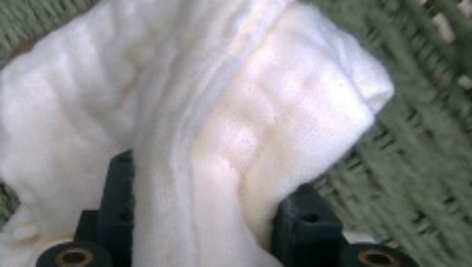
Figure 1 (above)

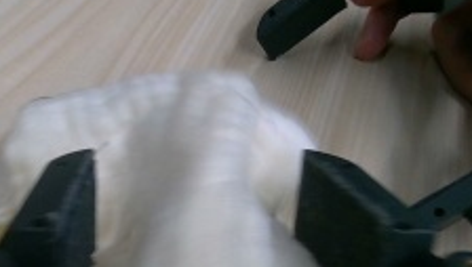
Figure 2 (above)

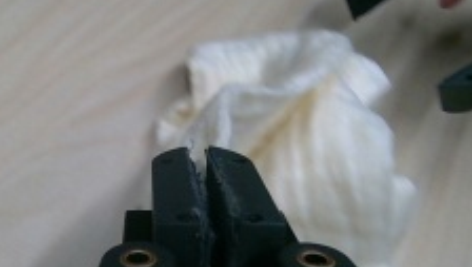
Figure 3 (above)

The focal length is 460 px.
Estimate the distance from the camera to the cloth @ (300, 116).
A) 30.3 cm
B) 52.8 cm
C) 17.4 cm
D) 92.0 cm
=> C
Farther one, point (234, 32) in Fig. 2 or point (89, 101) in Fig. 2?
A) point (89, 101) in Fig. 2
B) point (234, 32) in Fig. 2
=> B
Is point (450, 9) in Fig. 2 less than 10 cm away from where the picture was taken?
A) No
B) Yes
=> A
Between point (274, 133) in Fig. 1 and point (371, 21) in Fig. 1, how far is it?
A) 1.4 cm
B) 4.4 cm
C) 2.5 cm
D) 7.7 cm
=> D
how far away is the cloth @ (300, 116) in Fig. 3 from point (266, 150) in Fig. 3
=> 1.7 cm
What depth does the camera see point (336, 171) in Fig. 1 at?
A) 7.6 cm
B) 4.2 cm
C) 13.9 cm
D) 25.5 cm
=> C
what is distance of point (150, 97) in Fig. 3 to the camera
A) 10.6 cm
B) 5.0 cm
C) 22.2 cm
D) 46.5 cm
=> C
